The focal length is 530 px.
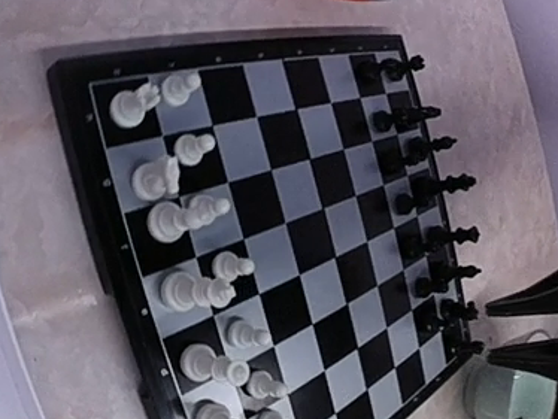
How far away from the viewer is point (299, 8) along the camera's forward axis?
1.165 ft

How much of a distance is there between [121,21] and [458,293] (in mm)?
331

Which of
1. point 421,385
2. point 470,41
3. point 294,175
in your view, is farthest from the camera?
point 470,41

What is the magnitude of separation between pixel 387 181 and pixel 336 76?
8.2cm

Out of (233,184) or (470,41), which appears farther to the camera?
(470,41)

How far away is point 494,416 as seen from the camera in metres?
0.399

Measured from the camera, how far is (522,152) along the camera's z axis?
0.580 m

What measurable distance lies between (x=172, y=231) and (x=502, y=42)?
1.681 ft

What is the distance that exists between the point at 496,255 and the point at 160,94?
0.390 metres

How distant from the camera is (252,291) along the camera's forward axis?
0.936 feet

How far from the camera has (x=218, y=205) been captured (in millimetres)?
251

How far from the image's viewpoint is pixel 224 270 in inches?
10.46

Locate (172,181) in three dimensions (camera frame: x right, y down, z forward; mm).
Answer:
(-47, -13, 231)

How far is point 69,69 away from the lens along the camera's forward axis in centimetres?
23.0

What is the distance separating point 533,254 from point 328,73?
0.381m

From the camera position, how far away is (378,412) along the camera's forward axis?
13.56 inches

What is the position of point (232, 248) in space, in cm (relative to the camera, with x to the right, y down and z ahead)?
(-2.5, 2.1, 27.9)

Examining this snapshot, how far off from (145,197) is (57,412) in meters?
0.113

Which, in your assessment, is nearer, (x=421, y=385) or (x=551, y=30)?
(x=421, y=385)

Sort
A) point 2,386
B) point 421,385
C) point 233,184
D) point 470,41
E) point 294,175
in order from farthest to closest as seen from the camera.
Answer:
point 470,41 > point 421,385 > point 294,175 > point 233,184 > point 2,386

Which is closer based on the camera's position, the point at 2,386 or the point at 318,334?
the point at 2,386

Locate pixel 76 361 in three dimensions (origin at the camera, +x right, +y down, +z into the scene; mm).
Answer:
(-97, 73, 234)

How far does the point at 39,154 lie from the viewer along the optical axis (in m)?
0.232
